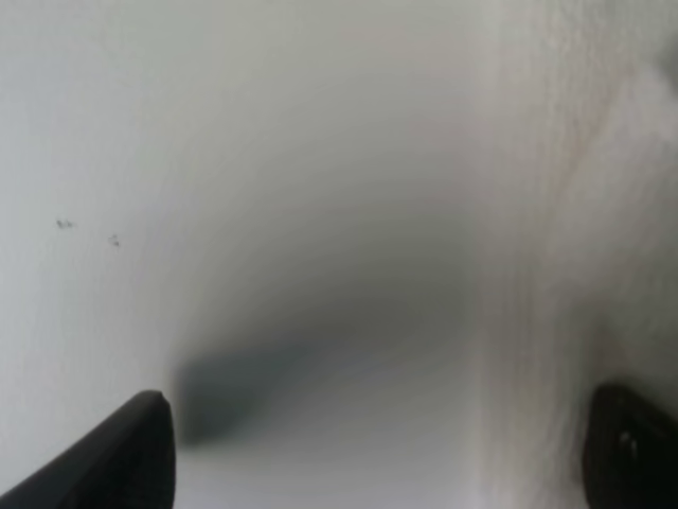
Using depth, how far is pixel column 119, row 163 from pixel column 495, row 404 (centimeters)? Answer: 8.6cm.
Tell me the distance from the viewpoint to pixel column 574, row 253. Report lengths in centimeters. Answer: 11.7cm.
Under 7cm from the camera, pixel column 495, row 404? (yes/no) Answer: No.
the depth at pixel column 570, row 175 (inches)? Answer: 4.5in.
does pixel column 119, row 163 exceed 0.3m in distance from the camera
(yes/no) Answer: No.
